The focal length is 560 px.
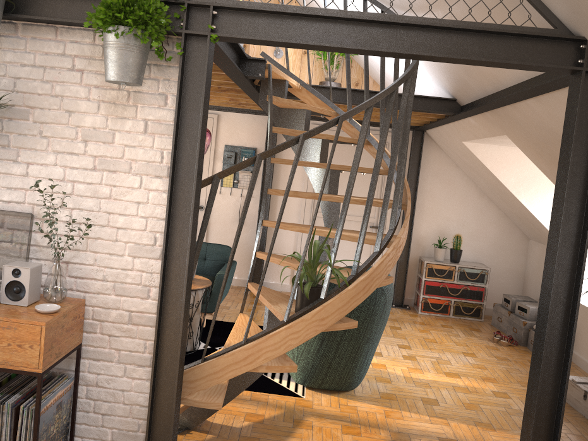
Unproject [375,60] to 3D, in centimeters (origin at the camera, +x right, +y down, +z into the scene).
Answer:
(94, -184, 640)

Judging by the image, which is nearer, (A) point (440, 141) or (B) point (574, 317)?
(B) point (574, 317)

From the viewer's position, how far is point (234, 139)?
753 cm

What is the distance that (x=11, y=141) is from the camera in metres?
2.87

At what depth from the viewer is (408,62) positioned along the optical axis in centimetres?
412

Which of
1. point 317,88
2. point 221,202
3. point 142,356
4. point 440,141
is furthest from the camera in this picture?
point 221,202

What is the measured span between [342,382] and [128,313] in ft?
6.87

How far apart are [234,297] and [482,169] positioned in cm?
337

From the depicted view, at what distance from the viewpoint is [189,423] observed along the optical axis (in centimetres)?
363

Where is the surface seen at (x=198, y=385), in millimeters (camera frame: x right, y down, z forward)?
(-522, 894, 3068)

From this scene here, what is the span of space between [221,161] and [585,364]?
4869 millimetres

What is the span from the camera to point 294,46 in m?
2.73

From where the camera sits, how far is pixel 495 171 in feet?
20.3

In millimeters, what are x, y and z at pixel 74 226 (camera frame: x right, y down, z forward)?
(-1142, 29, 2893)

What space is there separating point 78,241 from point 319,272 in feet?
4.75

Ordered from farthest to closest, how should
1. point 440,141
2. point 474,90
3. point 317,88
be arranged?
point 440,141 > point 317,88 > point 474,90

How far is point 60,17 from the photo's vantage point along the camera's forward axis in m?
2.75

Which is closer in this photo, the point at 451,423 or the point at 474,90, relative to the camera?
the point at 451,423

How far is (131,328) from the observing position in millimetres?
2935

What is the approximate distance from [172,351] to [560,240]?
1995 millimetres

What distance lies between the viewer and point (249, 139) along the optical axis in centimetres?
752

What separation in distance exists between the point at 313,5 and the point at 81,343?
5.18m
